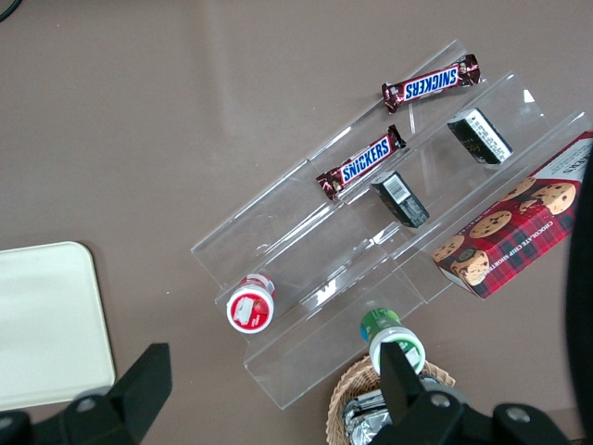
Measured from the camera, is the spot at pixel (239, 341) farther than the spot at pixel (432, 414)?
(1) No
(2) Yes
=> 2
depth from camera for the spot at pixel (447, 351)
(1) 600mm
(2) 309mm
=> 1
If I'm looking through this camera, how far away is the spot at pixel (502, 301)?
(1) 143mm
(2) 1203mm
(3) 290mm
(4) 591mm
=> 4
The spot at pixel (471, 314) is less than 240mm from camera, true?
(1) Yes
(2) No
=> 2
In this photo, does the spot at pixel (78, 158) lie less than 400mm from the point the shot was taken from?
(1) Yes
(2) No
=> 2
how far is the spot at pixel (239, 341) from the spot at pixel (462, 383) in real life
(1) 1235mm
(2) 680mm
(3) 374mm
(4) 206mm
=> 3
Give an estimate of the distance between the spot at pixel (471, 314) and the spot at pixel (78, 158).
(1) 418mm
(2) 1040mm
(3) 659mm
(4) 265mm
=> 3
